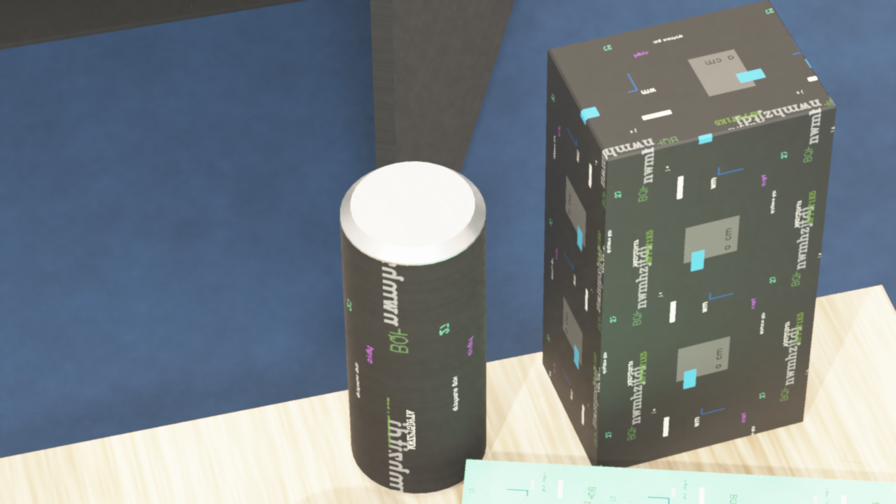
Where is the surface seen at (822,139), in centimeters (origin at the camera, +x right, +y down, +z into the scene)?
(13.5, -4.0, 110.3)

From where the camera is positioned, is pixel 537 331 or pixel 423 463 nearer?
pixel 423 463

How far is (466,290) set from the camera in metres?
1.115

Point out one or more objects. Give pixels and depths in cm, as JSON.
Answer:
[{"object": "box", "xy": [682, 232], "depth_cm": 111.3}]

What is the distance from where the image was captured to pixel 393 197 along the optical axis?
1.112m

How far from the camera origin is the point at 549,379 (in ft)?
4.036

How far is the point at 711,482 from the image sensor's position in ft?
3.796

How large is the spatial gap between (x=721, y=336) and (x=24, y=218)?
3.940 feet

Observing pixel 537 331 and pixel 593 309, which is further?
pixel 537 331

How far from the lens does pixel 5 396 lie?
2.156m

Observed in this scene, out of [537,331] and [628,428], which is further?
[537,331]

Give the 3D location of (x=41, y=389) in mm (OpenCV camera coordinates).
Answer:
(-286, 97, 2161)

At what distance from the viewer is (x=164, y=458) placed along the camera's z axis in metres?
1.203

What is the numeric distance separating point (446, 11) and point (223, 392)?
31.0 centimetres

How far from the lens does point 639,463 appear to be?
1.196m

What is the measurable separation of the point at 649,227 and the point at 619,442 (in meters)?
0.113

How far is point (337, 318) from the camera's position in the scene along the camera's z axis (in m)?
2.208

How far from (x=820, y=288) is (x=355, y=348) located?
1124 millimetres
